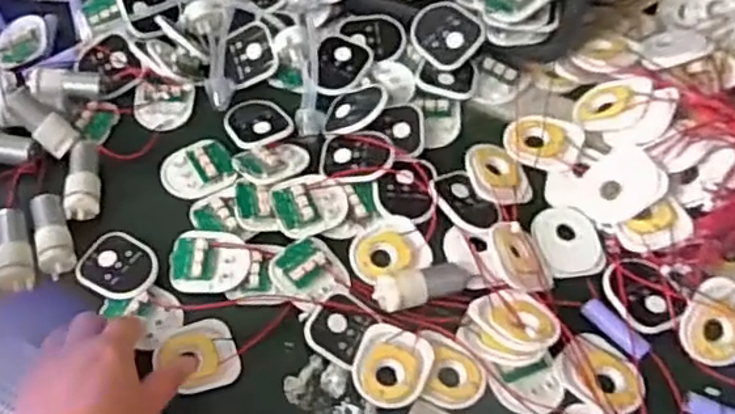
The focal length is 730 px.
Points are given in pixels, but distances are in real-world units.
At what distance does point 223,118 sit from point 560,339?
31.6 centimetres

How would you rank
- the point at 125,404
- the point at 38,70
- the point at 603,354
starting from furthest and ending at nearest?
the point at 38,70 > the point at 603,354 > the point at 125,404

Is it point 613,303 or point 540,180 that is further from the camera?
point 540,180

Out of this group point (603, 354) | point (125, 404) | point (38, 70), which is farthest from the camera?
point (38, 70)

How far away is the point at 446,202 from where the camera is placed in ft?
1.883

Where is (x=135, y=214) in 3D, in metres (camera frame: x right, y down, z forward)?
(-0.180, 0.005, 0.546)

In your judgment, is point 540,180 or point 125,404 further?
point 540,180

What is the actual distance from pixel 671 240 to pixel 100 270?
0.415 meters

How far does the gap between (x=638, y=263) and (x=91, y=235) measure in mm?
404

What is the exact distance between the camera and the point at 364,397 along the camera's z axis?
490 millimetres

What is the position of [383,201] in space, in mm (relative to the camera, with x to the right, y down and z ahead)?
(9, -3, 580)

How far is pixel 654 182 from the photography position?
0.587 metres

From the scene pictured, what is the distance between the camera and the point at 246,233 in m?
0.549

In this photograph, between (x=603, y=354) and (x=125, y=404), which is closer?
(x=125, y=404)

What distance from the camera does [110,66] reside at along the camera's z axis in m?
0.612

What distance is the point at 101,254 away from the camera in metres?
0.515

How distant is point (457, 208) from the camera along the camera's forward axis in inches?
22.63

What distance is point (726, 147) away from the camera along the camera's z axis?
23.01 inches

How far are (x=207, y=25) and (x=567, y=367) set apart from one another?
1.323 feet

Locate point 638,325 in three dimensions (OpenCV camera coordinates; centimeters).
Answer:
(18.5, 8.6, 54.9)

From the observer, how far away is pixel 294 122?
60.9cm

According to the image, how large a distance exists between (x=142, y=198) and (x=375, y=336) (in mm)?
211

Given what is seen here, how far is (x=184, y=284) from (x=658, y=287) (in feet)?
1.111
